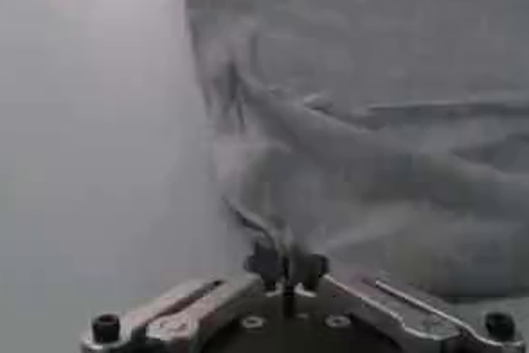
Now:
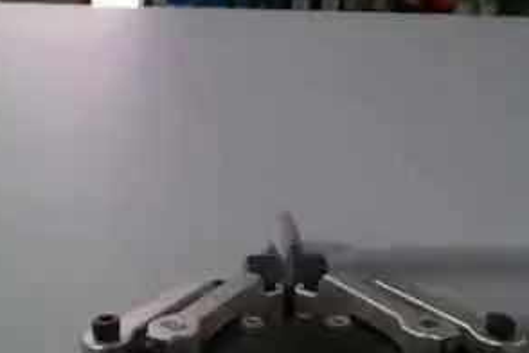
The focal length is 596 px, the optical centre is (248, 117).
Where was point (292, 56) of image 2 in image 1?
out of view
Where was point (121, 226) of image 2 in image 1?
out of view
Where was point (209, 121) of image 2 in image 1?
out of view
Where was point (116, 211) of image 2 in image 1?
out of view
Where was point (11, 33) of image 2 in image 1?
out of view
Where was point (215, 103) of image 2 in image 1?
out of view
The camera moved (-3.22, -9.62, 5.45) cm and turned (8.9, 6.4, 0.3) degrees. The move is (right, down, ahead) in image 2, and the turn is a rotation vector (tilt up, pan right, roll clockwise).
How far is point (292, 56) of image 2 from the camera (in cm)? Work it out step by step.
Match in image 1: out of view, so can't triangulate
Depth by eye ≈ 54.8 cm
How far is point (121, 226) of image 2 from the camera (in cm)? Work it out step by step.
Match in image 1: out of view, so can't triangulate
Depth by eye ≈ 35.1 cm
